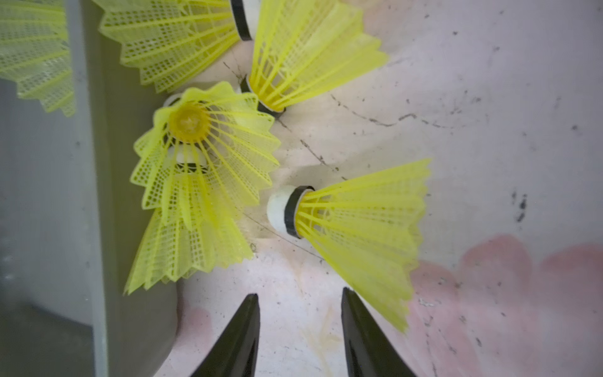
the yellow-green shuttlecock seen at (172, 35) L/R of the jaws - left
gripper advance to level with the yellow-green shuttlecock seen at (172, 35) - 5.8 centimetres
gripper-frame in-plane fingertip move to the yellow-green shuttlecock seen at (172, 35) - 6.2 centimetres to the left, 10.2 centimetres up
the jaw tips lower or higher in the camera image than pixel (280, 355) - higher
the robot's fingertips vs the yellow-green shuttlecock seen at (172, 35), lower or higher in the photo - lower
